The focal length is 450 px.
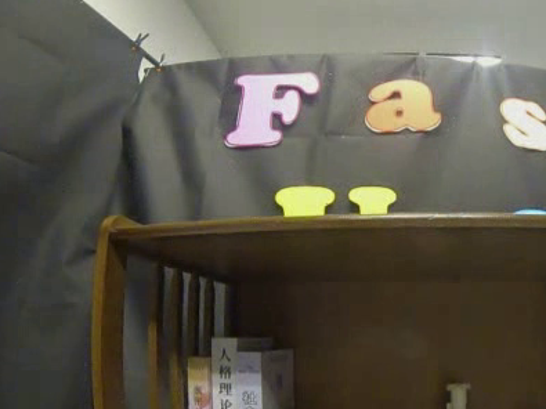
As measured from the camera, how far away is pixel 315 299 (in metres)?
0.69

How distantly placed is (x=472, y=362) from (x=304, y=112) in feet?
3.83

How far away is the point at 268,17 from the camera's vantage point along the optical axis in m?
2.77

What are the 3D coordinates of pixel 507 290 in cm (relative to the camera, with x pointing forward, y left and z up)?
(60.4, -35.2, -13.9)

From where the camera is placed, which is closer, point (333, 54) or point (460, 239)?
point (460, 239)

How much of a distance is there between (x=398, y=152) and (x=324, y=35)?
1.81 metres

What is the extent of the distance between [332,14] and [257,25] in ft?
1.66

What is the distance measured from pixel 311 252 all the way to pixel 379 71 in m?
1.33

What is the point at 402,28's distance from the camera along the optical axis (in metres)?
2.61

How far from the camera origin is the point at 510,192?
1.26 meters

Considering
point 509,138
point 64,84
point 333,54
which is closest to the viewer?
point 64,84

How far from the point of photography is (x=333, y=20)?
2.68 metres

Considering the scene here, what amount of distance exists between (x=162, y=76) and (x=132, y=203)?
59.6 cm

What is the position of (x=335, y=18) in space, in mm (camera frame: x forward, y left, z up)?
(2673, -305, 1389)

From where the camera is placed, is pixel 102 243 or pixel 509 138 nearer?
pixel 102 243

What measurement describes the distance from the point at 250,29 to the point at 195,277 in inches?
107.89

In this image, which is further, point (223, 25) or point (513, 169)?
point (223, 25)

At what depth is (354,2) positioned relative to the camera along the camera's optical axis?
98.50 inches

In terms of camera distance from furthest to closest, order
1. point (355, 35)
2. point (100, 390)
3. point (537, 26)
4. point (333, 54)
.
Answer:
point (355, 35), point (537, 26), point (333, 54), point (100, 390)

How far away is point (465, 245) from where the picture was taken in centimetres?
38.5

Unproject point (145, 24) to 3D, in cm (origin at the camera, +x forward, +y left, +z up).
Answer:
(220.1, 73.1, 114.3)

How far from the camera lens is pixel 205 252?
1.532ft

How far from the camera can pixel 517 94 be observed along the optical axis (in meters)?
1.43
